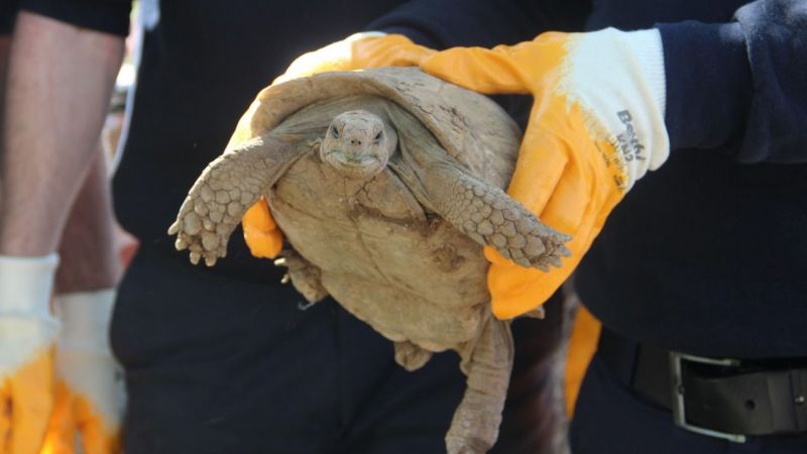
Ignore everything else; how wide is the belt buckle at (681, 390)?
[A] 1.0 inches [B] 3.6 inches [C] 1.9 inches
[C]
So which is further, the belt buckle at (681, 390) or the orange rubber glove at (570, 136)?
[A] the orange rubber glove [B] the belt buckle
[B]
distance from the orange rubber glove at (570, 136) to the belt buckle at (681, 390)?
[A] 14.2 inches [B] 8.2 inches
[B]
